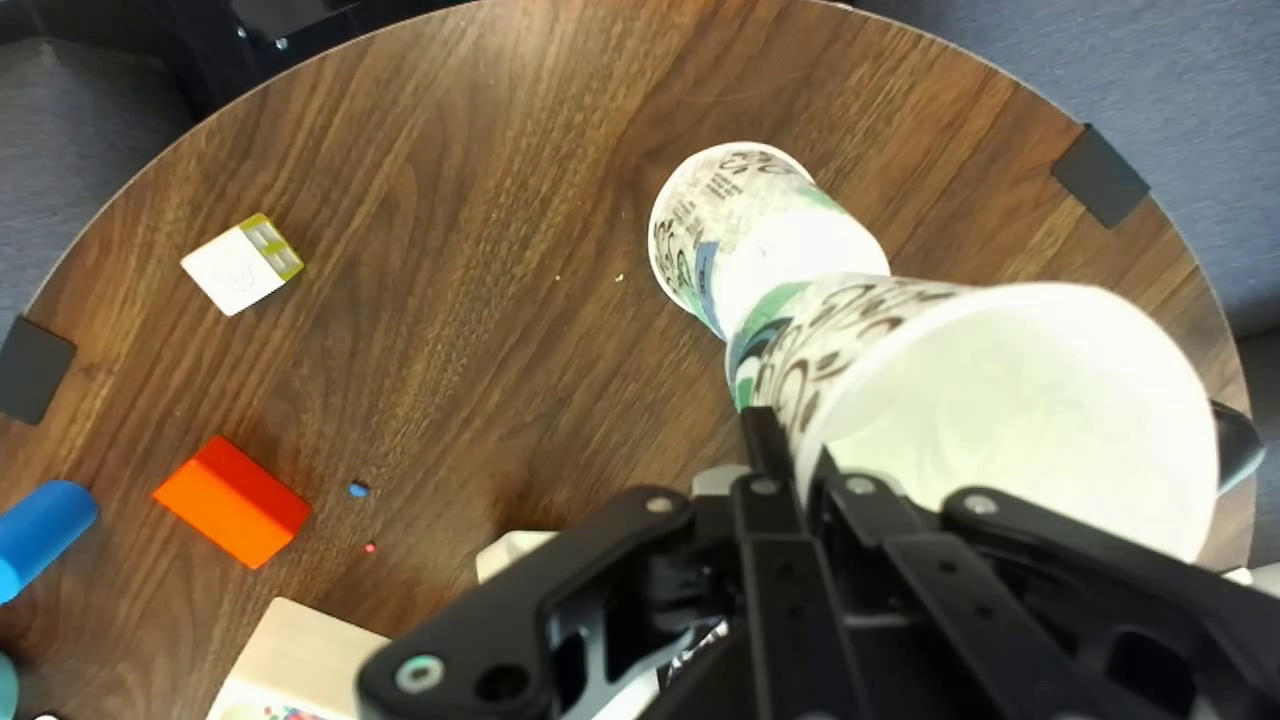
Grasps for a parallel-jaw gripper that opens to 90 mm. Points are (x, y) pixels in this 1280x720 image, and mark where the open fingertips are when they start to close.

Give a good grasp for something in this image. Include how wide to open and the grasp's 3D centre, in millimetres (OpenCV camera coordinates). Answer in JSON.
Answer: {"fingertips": [[207, 188], [297, 323]], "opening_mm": 69, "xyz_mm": [-176, -48, 332]}

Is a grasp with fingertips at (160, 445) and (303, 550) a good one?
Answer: Yes

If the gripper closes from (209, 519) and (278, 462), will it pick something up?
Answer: Yes

